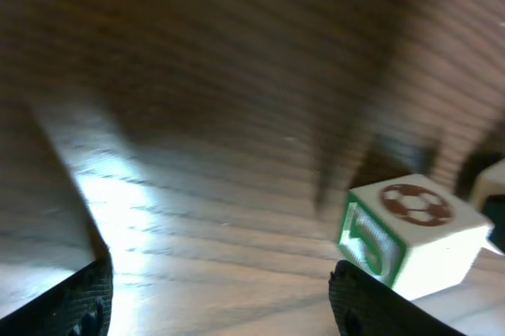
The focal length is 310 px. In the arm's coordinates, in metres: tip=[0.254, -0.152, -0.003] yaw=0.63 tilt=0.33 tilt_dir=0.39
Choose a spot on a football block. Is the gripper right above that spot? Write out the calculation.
Football block: pixel (411, 237)
Going straight down, the gripper lands at: (209, 251)
Error right in the picture ≈ 0.052 m
Error up in the picture ≈ 0.018 m
Picture right, in the arm's axes = (cos(yaw), sin(yaw)) = (cos(0.63), sin(0.63)) = (0.808, 0.589)
Picture up, in the arm's axes = (-sin(yaw), cos(yaw)) = (-0.589, 0.808)
Move = error right × picture right + error up × picture up = 0.052 × (0.808, 0.589) + 0.018 × (-0.589, 0.808) = (0.031, 0.045) m
Goal = tip + move = (0.254, -0.152) + (0.031, 0.045) = (0.285, -0.107) m
Length of the move = √(0.031² + 0.045²) = 0.055 m
Lined up (within 0.02 m)? 0.055 ≥ 0.02, so no
